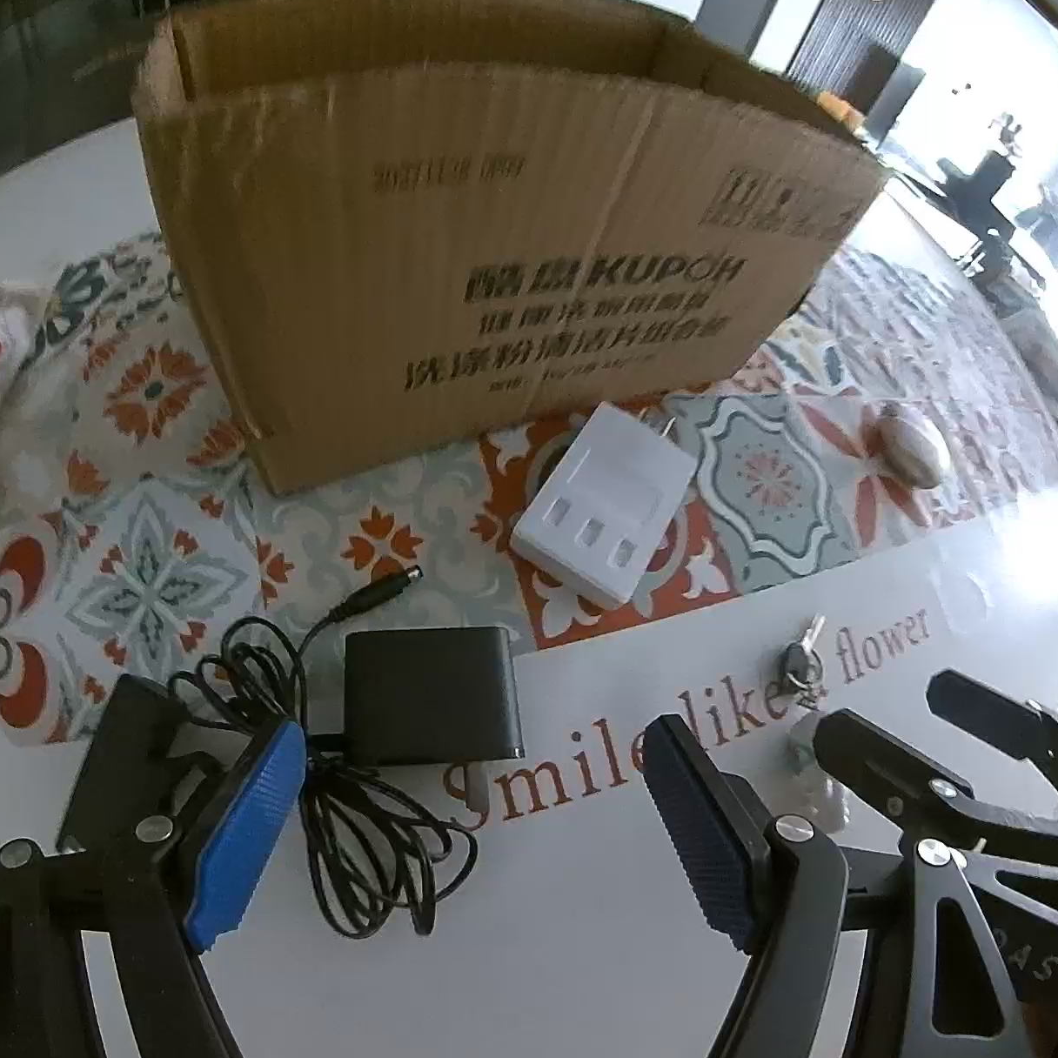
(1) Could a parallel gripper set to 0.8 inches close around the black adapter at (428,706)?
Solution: no
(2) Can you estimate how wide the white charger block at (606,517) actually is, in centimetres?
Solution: 4.9 centimetres wide.
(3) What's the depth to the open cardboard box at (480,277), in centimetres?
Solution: Around 12.0 centimetres.
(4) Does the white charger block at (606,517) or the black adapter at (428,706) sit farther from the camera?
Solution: It's the white charger block.
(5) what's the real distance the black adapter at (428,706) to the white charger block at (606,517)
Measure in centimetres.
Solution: About 9.4 centimetres.
